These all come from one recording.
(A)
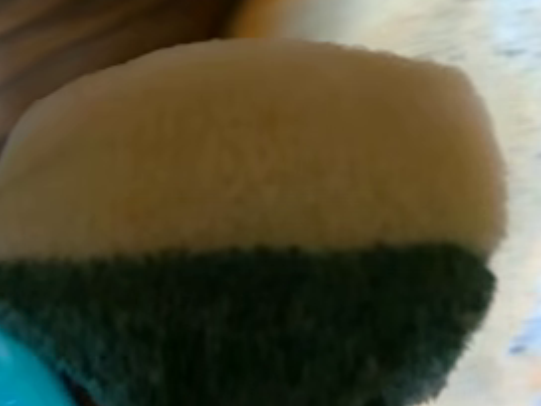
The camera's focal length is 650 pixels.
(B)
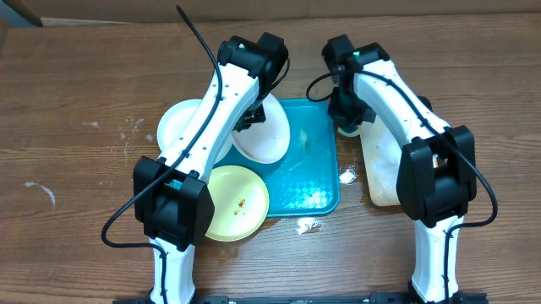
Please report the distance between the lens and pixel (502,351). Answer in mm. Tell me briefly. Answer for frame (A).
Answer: I'd say 163 millimeters.
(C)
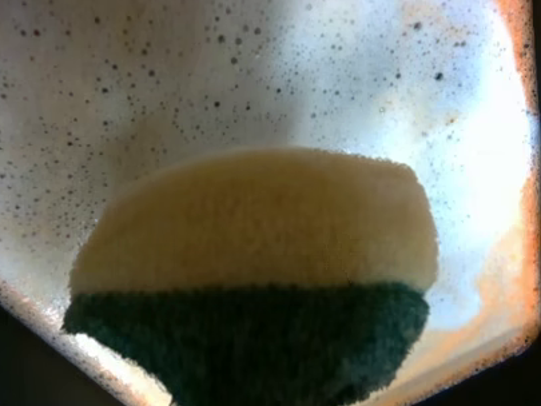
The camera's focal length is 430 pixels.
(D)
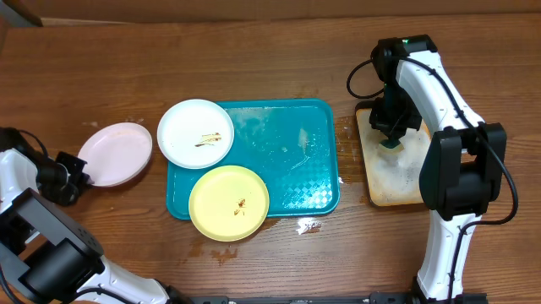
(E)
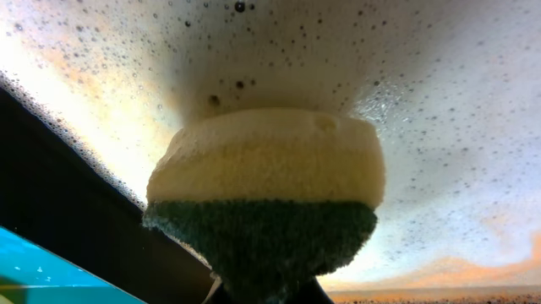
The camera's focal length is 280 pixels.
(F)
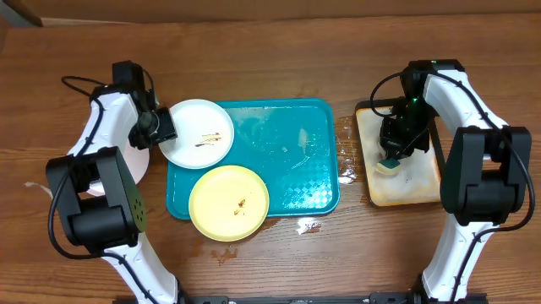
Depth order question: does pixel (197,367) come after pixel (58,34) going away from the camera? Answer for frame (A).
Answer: No
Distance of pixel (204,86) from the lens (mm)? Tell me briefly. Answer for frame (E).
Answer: Approximately 73 millimeters.
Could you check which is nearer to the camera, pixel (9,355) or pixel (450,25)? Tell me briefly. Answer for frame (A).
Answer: pixel (450,25)
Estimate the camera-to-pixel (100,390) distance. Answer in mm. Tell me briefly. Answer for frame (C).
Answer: Its depth is about 149 millimeters.
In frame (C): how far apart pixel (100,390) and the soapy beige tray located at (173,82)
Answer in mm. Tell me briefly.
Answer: 110 millimeters
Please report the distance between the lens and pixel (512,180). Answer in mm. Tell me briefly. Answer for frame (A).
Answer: I'd estimate 144 millimeters.
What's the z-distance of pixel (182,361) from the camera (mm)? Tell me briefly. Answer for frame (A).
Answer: Looks like 70 millimeters.
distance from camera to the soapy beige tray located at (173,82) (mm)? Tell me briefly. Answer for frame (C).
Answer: Maybe 108 millimeters.
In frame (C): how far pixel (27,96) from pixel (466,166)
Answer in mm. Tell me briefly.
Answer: About 133 millimeters, straight-line.
